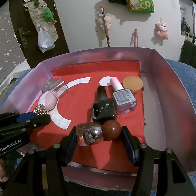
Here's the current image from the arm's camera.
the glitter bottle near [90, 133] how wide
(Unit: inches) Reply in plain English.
To grasp the glitter bottle near [90, 133], the gripper must open about 1.2 in.
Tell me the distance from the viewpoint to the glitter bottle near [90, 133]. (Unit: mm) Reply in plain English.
The glitter bottle near [90, 133] has a depth from the camera of 102 mm.
